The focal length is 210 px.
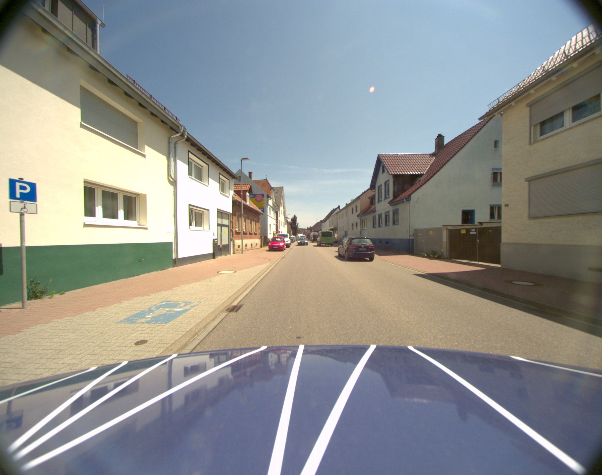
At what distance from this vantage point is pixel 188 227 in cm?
1091

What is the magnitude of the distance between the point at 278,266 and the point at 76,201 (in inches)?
335

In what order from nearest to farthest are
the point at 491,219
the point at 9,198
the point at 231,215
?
1. the point at 9,198
2. the point at 231,215
3. the point at 491,219

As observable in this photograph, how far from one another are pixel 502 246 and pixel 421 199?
26.3ft

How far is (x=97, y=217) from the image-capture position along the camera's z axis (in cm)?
659

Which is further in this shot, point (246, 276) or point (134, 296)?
point (246, 276)

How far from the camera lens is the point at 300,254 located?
788 inches

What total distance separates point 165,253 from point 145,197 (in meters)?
2.46

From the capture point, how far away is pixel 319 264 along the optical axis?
12458 mm

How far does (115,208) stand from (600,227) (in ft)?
48.5

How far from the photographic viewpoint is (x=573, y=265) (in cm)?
648

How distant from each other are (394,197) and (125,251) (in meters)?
19.3

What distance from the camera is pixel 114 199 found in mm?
7494

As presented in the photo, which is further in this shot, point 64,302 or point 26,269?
point 64,302

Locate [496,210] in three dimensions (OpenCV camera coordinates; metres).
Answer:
(15.05, -2.25, 16.33)

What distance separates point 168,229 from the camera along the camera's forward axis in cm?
934

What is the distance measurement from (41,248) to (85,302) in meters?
1.58

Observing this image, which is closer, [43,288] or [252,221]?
[43,288]

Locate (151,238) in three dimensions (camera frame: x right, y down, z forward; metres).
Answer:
(-5.97, -0.07, 8.39)

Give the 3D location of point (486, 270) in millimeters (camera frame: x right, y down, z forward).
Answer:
(7942, 1323, 9101)

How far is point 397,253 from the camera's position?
17.9 meters

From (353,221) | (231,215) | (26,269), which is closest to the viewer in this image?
(26,269)

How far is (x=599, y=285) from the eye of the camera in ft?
19.4
